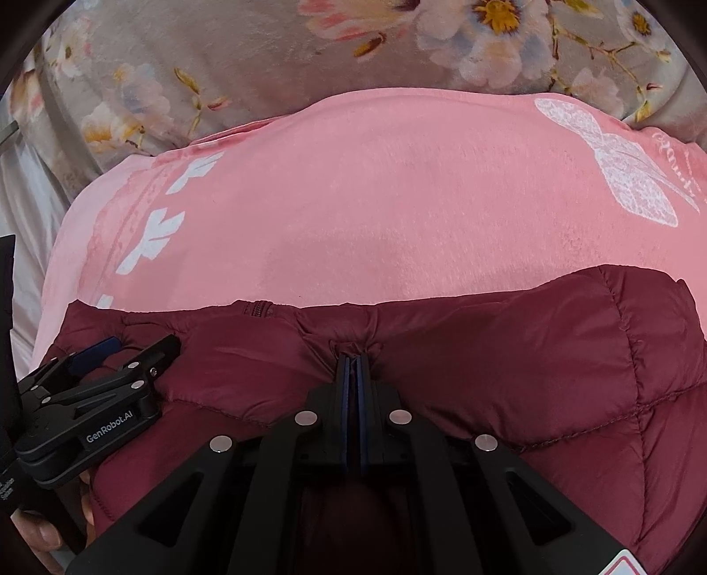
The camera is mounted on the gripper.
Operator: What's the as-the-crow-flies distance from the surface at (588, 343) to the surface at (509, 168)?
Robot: 16.0 cm
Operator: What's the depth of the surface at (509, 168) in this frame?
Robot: 18.4 cm
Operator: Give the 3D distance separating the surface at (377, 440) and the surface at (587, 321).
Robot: 11.3 cm
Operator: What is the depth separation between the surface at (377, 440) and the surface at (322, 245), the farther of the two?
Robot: 11.8 cm
